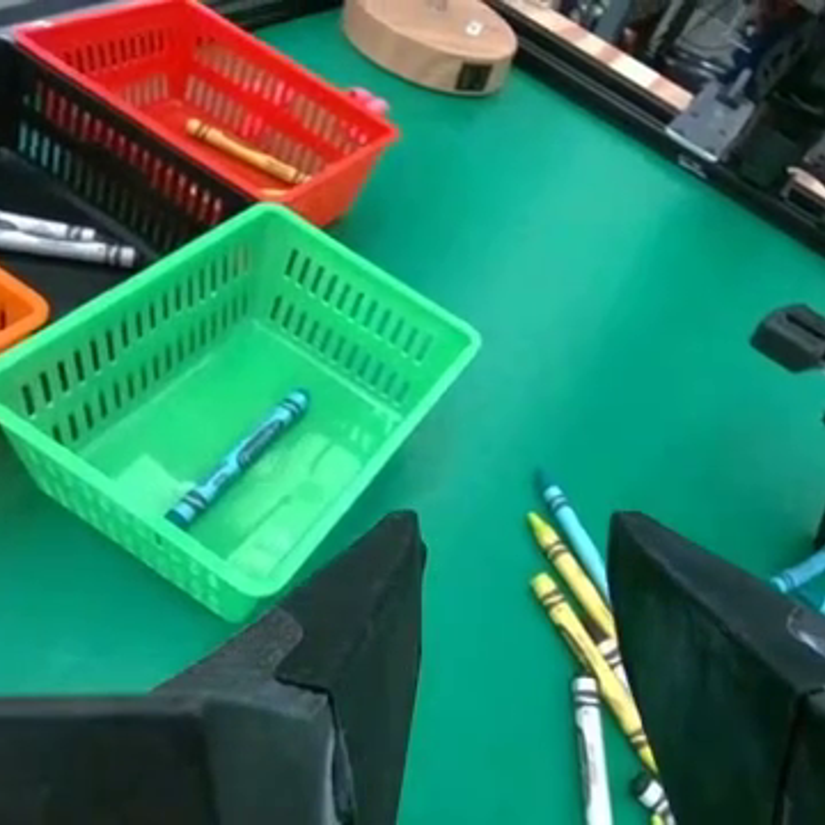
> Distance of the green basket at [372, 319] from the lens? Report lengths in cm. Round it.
Around 32 centimetres.
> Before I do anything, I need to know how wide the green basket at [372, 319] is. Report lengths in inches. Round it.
Best guess: 4 inches.
